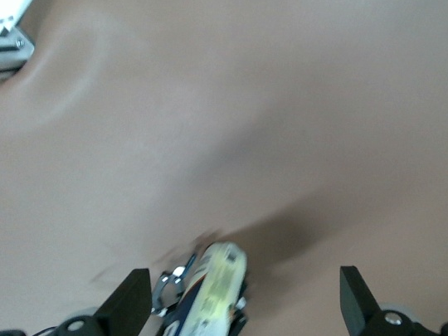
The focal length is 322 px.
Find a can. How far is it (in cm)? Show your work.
Position in the image: (209, 295)
Edges: (182, 294), (235, 311)
Apparent span = sqrt((235 - 182)**2 + (311 - 294)**2) = 56 px
Physical span ~ 7.5 cm
Depth = focal length * physical span / apparent span = 322 * 7.5 / 56 = 43.1 cm
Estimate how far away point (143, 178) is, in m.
0.491
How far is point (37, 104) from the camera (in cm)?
46.5
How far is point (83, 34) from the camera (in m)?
0.424
